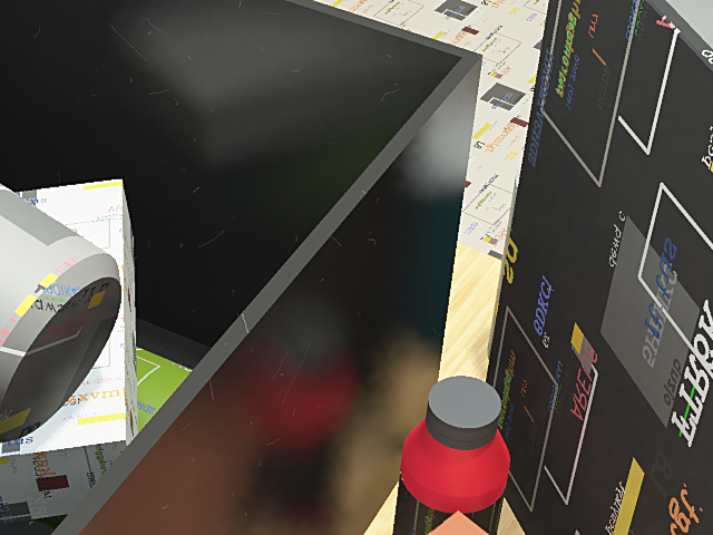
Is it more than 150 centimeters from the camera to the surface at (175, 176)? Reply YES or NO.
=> NO
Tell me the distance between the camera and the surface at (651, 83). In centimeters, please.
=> 52.0
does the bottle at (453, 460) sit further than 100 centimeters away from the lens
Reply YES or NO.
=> NO
